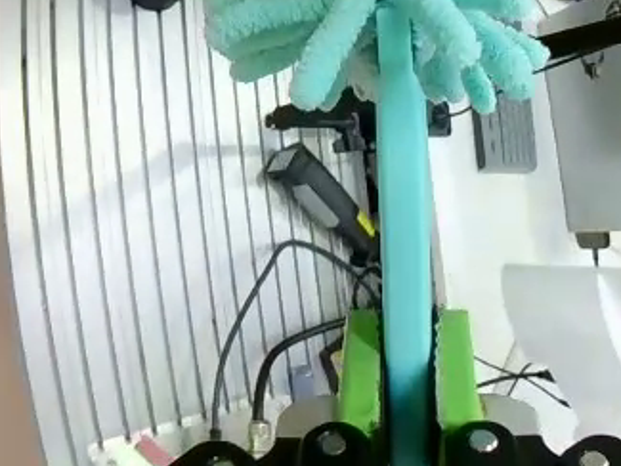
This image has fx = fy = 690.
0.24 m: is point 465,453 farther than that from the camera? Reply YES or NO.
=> NO
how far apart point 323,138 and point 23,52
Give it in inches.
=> 14.4 in
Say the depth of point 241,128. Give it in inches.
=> 29.8 in
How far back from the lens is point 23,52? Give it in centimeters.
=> 58.5 cm
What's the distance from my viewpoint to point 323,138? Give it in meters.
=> 0.816 m
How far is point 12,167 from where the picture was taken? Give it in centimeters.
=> 57.7 cm
